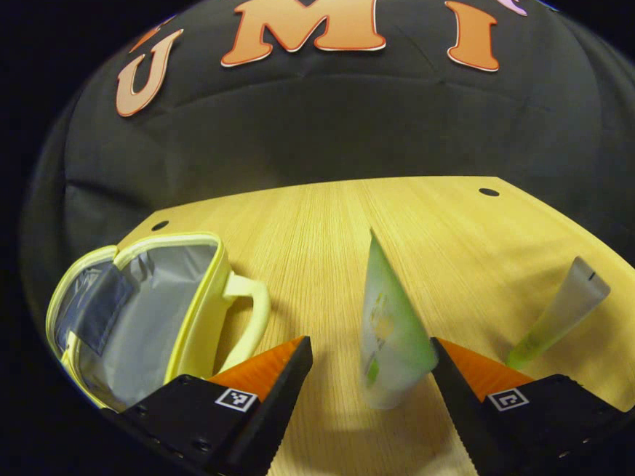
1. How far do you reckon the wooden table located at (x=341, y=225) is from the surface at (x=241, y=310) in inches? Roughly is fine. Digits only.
9
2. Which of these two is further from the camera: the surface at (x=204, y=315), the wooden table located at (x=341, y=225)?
wooden table located at (x=341, y=225)
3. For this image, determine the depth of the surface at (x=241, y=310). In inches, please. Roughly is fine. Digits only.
10
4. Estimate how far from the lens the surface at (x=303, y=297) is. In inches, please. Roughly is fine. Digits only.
10
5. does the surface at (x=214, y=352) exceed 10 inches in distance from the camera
nope
